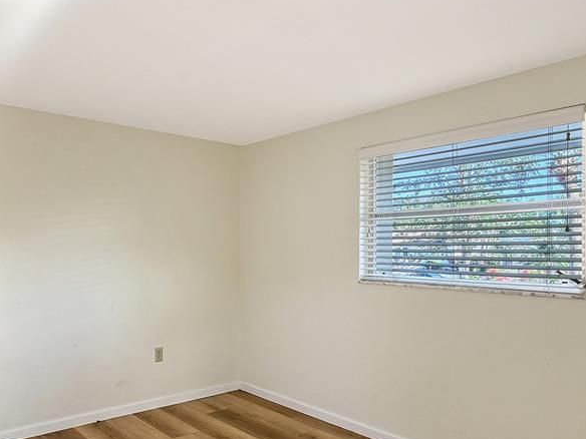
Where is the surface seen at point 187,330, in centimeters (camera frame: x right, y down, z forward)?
(-95, 98, 436)

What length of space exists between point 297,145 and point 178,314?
1777mm

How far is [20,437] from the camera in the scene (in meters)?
3.26

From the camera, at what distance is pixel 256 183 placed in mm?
4667

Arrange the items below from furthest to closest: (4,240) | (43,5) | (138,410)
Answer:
(138,410) > (4,240) > (43,5)

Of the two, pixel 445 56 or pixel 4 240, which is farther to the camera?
pixel 4 240

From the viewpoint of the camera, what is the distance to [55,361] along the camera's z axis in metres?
3.48

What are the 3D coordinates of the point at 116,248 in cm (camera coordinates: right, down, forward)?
(-142, 23, 388)

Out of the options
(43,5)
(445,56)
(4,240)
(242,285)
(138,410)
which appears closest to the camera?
(43,5)

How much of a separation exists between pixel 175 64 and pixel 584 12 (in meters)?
1.87

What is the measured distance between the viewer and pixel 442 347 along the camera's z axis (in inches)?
130

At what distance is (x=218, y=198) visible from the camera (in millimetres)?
4658

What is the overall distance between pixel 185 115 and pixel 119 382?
2.16m

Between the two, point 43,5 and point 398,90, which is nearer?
point 43,5

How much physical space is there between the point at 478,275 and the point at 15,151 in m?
3.15

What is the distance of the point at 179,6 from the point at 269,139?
255cm

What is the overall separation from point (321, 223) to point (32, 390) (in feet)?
8.16

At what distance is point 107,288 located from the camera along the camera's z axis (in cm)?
380

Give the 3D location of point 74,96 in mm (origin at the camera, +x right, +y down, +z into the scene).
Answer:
(-1435, -807, 3158)

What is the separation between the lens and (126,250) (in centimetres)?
394

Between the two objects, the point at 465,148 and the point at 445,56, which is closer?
the point at 445,56

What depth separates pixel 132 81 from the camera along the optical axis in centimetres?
292

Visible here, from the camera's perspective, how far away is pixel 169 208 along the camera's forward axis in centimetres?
426
